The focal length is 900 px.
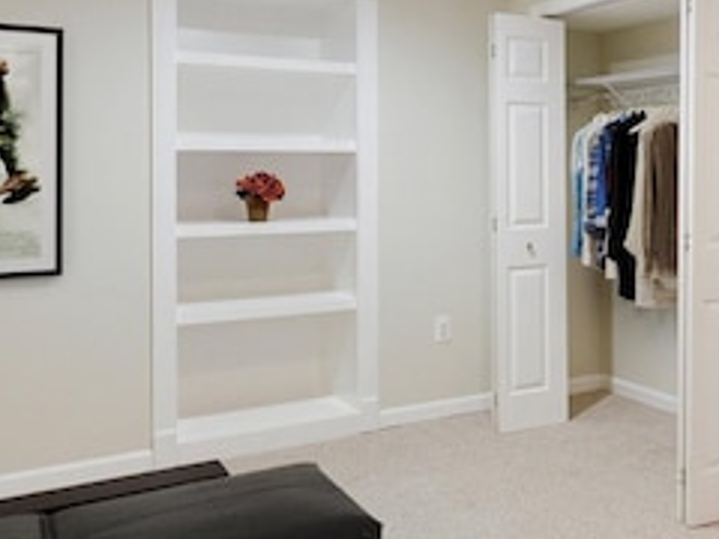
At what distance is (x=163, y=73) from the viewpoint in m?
4.48

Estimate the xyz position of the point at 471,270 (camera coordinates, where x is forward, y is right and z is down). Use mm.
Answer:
(5210, 656, 6)

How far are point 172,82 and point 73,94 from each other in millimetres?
407

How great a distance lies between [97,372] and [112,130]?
3.57ft

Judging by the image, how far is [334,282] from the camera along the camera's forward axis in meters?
5.26

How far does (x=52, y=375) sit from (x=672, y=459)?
9.19 ft

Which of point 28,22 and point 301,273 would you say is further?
point 301,273

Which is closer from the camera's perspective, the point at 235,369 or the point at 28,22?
the point at 28,22

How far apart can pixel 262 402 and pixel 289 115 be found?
1.56 meters

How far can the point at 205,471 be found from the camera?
344cm

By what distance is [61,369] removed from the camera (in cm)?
450

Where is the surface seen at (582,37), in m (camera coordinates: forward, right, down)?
(5.37, 1.37, -1.44)

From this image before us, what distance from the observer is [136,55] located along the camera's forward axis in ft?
14.6

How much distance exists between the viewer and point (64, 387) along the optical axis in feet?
14.8

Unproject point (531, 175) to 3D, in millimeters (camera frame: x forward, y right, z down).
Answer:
(4826, 934, -511)

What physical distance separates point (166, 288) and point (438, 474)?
1.53m

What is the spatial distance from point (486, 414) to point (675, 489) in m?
1.54

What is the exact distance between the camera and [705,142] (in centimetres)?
322

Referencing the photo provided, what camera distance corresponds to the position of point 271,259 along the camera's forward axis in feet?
16.9

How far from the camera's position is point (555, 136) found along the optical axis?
190 inches
